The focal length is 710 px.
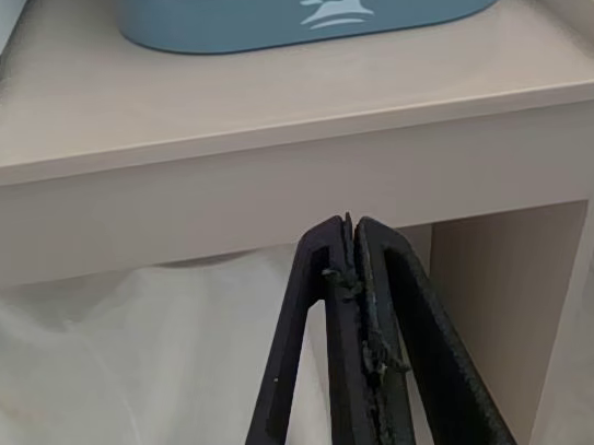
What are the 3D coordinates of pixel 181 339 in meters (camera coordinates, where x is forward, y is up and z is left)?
(0.682, -0.114, 0.113)

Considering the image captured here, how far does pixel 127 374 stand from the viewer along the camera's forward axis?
699 mm

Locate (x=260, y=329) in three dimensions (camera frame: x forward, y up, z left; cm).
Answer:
(69.5, -10.6, 3.6)

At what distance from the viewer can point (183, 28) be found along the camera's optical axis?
1.828 feet

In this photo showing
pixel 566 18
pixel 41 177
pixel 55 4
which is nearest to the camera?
pixel 41 177

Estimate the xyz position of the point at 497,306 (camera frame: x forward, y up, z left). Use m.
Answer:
(0.775, -0.093, -0.219)

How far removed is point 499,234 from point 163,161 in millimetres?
411

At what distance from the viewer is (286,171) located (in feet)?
1.621

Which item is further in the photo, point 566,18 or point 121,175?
point 566,18

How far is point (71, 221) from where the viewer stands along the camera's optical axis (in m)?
0.492

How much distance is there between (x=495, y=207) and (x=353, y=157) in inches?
5.07

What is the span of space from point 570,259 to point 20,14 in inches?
20.08

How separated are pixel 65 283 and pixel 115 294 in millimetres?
46

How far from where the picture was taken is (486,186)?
0.535 metres

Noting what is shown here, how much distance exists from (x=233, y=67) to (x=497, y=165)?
0.209 metres

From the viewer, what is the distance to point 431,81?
503 millimetres

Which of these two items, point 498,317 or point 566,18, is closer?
point 566,18

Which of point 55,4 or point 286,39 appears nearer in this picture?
point 286,39

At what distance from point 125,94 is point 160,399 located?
0.329 meters

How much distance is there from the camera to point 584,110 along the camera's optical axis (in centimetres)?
50.6

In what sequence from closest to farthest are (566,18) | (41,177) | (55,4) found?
(41,177)
(566,18)
(55,4)

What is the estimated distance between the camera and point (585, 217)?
1.871 ft

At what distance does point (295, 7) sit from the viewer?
552 mm
